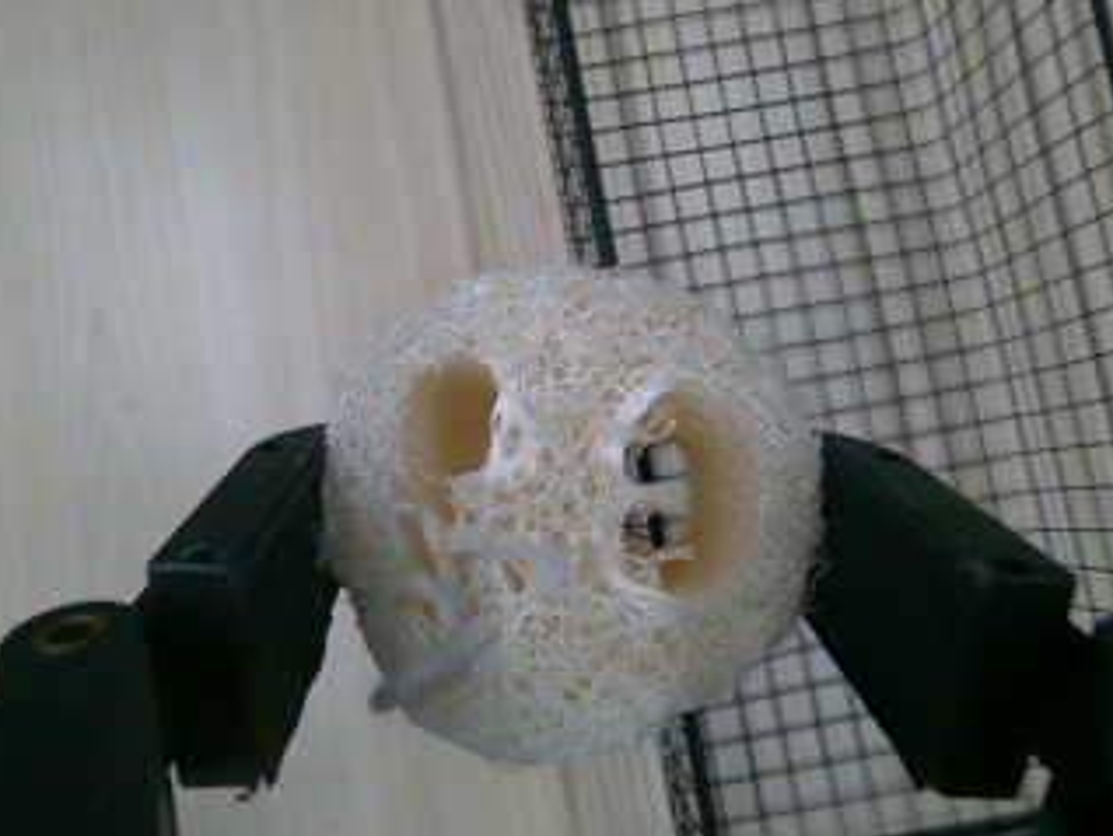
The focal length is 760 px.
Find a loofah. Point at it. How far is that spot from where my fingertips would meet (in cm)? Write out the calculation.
Where the fingertips would meet: pixel (552, 463), depth ≈ 11.2 cm
Loofah: pixel (551, 634), depth ≈ 8.0 cm
Forward = object depth − fingertip depth = 8.0 − 11.2 = -3.2 cm
Right of the fingertips ≈ -0.3 cm
Down from the fingertips ≈ 1.6 cm
Total distance = √(forward² + right² + down²) = √((-3.2)² + (-0.3)² + 1.6²) = 3.6 cm
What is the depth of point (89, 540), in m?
0.268
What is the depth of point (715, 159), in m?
0.280
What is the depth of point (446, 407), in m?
0.086
